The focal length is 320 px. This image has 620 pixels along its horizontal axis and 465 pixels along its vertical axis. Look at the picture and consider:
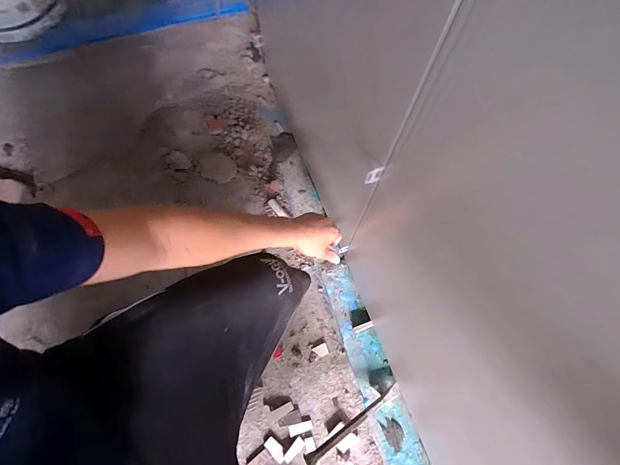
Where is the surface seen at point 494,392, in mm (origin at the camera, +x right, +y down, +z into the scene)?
(364, 315, 641)

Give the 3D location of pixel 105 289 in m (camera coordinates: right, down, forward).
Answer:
(-0.501, 0.140, 0.794)

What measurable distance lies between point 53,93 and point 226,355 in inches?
36.62

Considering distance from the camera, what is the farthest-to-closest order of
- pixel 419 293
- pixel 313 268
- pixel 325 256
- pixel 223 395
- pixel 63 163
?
pixel 63 163, pixel 313 268, pixel 419 293, pixel 325 256, pixel 223 395

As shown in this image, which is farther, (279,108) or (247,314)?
(279,108)

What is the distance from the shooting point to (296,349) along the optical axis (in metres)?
0.751

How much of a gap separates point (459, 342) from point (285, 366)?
38.2cm

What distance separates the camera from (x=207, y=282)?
0.517 m

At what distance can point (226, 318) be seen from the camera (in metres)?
0.481

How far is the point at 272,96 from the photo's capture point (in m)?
0.938

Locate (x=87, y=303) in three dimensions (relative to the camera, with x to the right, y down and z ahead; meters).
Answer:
(-0.530, 0.168, 0.774)

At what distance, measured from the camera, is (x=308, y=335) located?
76.2 cm

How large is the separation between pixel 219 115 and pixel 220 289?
62.5 centimetres

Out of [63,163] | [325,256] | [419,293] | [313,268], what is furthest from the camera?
[63,163]

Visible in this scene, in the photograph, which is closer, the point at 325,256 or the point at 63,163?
the point at 325,256

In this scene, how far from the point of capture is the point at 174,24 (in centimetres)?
98.3

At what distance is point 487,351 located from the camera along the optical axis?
0.663m

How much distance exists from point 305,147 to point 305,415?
64.5 centimetres

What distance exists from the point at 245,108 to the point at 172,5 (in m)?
0.406

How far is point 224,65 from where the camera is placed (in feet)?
3.176

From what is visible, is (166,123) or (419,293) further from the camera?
(166,123)

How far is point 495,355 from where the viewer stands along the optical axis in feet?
2.147

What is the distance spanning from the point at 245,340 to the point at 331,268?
13.39 inches
